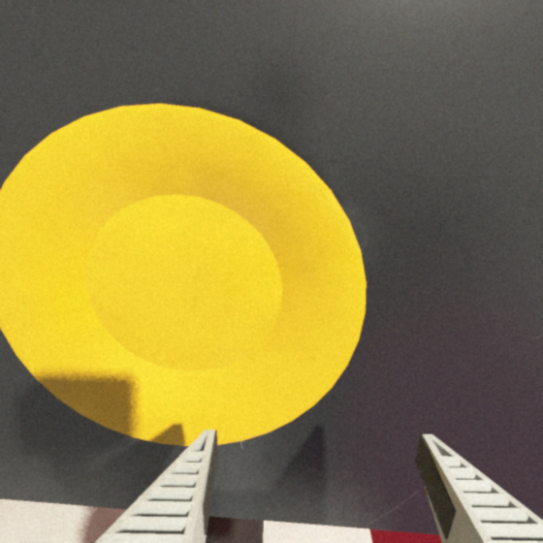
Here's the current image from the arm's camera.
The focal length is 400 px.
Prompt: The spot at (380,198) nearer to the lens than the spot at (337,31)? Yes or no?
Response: no

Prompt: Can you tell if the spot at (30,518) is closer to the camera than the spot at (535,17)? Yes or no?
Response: no

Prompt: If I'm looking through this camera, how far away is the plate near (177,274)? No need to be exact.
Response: 18 cm

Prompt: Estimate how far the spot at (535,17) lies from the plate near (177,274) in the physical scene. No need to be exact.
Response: 17 cm

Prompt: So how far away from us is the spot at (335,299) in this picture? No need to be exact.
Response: 17 cm

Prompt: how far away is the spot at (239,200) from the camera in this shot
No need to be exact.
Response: 16 cm

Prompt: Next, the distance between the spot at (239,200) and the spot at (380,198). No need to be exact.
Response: 6 cm

